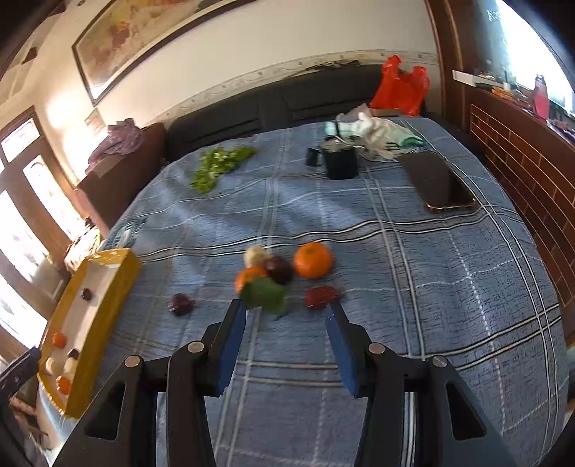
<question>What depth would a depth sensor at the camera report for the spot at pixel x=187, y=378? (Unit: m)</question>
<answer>0.056 meters, roughly.</answer>
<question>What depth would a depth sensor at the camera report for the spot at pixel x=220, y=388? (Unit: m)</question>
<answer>0.060 meters, roughly.</answer>
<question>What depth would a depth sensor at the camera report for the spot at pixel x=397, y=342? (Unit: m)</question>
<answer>0.153 meters, roughly.</answer>
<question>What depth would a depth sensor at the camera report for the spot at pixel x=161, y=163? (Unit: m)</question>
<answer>1.477 meters, roughly.</answer>
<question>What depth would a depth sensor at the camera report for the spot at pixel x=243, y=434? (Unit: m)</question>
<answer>0.134 meters, roughly.</answer>
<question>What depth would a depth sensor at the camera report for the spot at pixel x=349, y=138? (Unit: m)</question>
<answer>0.310 meters, roughly.</answer>
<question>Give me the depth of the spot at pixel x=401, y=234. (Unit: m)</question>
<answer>The spot at pixel x=401, y=234 sits about 0.222 meters away.</answer>
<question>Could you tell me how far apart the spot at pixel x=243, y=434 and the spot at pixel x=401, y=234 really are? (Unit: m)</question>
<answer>Roughly 0.254 meters.</answer>
